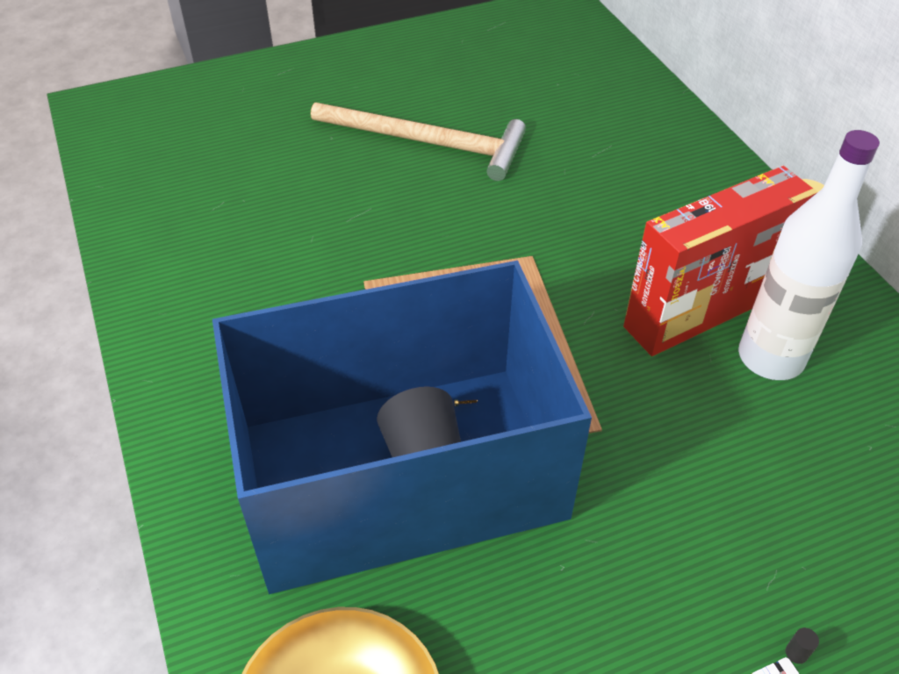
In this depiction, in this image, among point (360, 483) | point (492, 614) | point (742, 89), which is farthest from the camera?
point (742, 89)

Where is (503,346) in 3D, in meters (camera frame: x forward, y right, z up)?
(0.989, 0.059, -0.010)

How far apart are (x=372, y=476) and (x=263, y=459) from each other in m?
0.23

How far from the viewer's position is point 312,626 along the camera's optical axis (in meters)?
0.80

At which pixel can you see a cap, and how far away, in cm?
[801,645], 79.0 cm

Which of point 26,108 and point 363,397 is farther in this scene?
point 26,108

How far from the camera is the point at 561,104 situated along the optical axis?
1375 mm

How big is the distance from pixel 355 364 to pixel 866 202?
66.7 centimetres

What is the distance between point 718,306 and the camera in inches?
41.25

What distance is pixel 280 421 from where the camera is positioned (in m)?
0.98

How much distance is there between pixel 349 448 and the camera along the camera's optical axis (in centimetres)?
95.4

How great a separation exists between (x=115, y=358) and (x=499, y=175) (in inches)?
21.78

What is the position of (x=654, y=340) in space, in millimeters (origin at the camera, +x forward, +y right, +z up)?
(1027, 231, -3)

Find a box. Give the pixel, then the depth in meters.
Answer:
(709,259), 0.964 meters

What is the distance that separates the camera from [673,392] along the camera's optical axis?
1013mm

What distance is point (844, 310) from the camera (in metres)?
1.10

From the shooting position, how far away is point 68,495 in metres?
1.67

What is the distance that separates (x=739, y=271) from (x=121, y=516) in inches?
46.22

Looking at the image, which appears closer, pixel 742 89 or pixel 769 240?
pixel 769 240
